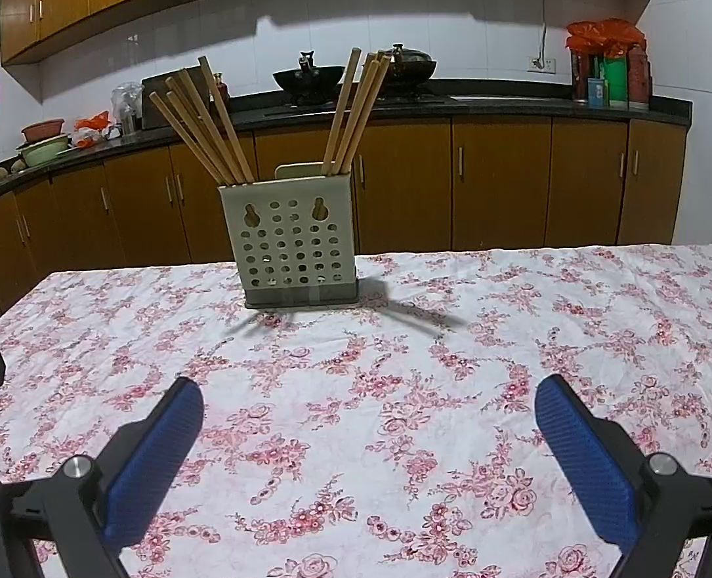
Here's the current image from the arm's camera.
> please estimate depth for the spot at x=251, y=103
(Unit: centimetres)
It's about 191 cm away.
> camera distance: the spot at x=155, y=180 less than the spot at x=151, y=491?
No
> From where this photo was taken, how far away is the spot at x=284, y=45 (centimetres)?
177 cm, roughly.
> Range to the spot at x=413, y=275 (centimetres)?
The spot at x=413, y=275 sits about 50 cm away.
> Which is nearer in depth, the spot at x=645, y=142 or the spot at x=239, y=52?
The nearer one is the spot at x=645, y=142.
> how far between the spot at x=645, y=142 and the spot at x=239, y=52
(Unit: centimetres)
Just about 204 cm.
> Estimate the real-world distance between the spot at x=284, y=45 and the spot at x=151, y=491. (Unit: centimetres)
Around 215 cm.
